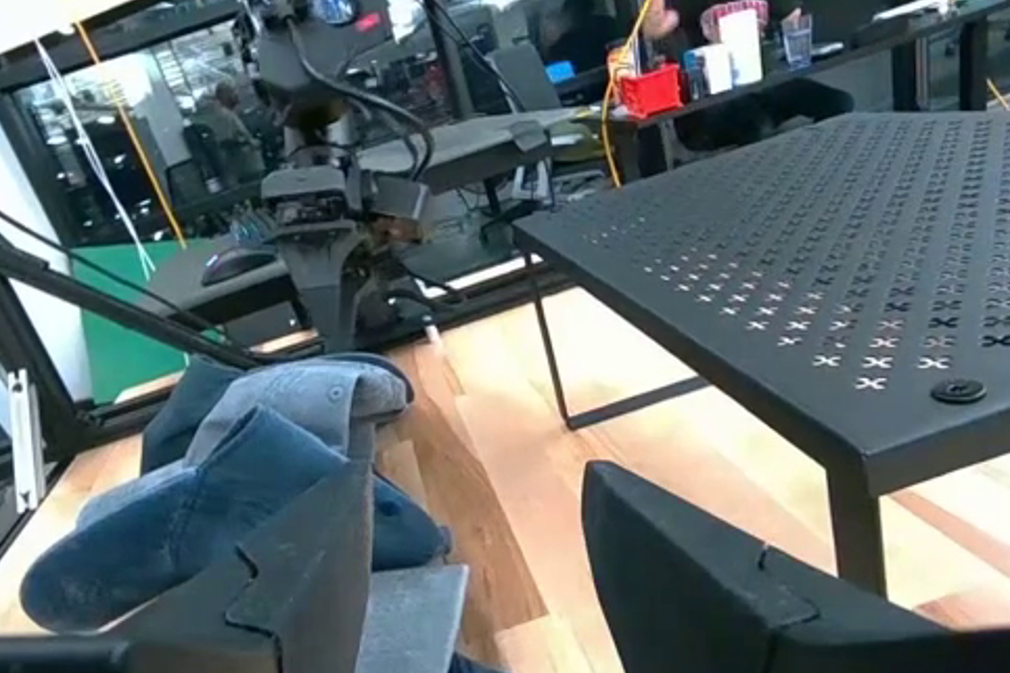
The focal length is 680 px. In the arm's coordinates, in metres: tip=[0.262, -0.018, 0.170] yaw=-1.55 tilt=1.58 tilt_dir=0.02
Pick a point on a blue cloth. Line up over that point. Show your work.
Blue cloth: pixel (143, 546)
Spot straight below the gripper: (541, 648)
Gap right in the image ~ -0.180 m
Gap up in the image ~ 0.179 m
Image right, in the arm's axes = (cos(yaw), sin(yaw)) = (cos(-1.55), sin(-1.55)) = (0.021, -1.000)
Image up, in the arm's axes = (-sin(yaw), cos(yaw)) = (1.000, 0.021)
Move = gap right * image right + gap up * image up = -0.180 * (0.021, -1.000) + 0.179 * (1.000, 0.021) = (0.175, 0.184) m
New position = tip + move = (0.262, -0.018) + (0.175, 0.184) = (0.437, 0.166) m
Distance to move = sqrt(0.175**2 + 0.184**2) = 0.254 m
Lined up already (within 0.02 m)? 0.254 >= 0.02, so no
